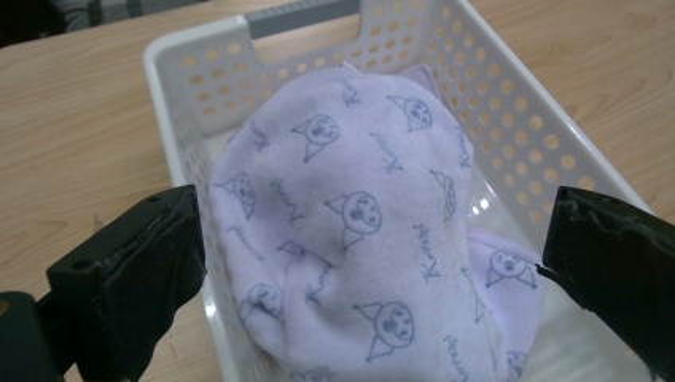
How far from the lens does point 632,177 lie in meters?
0.275

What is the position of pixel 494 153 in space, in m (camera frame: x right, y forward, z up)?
(0.113, 0.250, 0.027)

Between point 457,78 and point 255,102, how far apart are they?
154 millimetres

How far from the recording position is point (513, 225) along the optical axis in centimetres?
24.9

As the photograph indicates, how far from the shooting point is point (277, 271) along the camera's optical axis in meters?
0.181

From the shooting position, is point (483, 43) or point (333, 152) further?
point (483, 43)

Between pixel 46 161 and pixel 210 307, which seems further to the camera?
pixel 46 161

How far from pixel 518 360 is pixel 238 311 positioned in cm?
16.4

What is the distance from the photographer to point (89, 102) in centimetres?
28.5

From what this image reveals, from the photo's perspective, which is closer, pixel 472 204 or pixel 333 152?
pixel 333 152

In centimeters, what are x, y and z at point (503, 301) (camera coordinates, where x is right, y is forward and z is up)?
(10.4, 21.5, -6.9)

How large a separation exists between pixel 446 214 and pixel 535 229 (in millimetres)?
100

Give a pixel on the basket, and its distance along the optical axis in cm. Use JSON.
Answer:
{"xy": [183, 48], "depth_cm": 20.9}

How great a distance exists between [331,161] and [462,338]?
105 mm

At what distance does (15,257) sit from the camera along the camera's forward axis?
0.227 meters

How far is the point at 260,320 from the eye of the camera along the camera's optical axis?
171mm

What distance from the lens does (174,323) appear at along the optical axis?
213mm

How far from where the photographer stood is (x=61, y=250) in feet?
0.756

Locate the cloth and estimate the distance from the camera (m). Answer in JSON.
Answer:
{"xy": [351, 198], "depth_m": 0.164}
